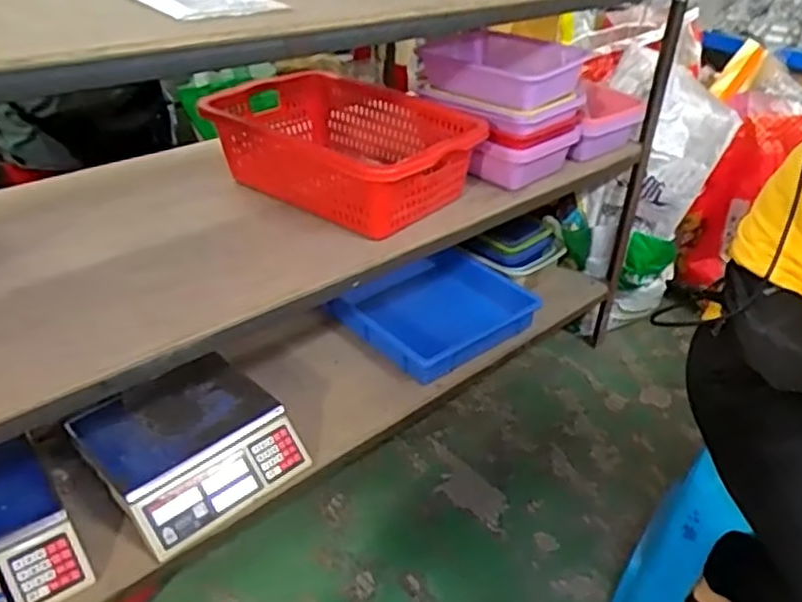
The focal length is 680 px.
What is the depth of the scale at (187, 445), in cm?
118.2
